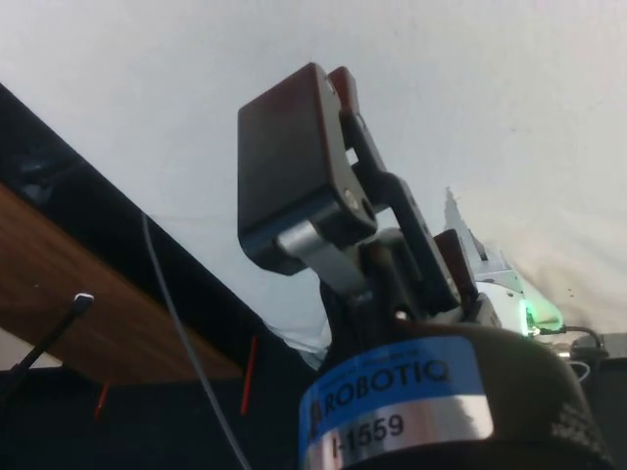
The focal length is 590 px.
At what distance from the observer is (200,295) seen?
1.198 metres

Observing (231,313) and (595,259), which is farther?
(231,313)

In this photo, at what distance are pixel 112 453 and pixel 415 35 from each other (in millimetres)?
1178

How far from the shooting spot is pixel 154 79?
57.0cm

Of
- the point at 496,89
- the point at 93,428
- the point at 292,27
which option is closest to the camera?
the point at 292,27

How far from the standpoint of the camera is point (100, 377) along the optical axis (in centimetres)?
137.5

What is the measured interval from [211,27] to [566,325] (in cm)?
66.7

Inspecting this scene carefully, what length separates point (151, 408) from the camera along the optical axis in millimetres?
1354

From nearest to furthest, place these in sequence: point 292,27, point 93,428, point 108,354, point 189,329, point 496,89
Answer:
point 292,27 < point 496,89 < point 189,329 < point 108,354 < point 93,428

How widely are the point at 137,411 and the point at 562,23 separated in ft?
3.945

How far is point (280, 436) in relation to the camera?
1213 mm

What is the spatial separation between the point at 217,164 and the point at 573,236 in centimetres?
42.7

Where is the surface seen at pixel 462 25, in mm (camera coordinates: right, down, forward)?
(120, -179, 490)

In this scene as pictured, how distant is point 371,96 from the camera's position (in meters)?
0.562

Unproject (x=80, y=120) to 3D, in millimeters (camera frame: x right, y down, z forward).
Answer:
(-246, -131, 629)

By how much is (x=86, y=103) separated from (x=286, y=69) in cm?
21.5

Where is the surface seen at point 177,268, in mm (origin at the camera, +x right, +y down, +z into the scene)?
(-252, 42, 1091)

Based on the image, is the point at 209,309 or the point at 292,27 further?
the point at 209,309

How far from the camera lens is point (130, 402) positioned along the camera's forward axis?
54.21 inches

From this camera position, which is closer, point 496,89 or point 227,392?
point 496,89

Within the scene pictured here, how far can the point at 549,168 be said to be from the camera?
2.038 ft

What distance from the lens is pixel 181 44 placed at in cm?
53.3

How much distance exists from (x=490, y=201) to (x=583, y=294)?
0.823 feet
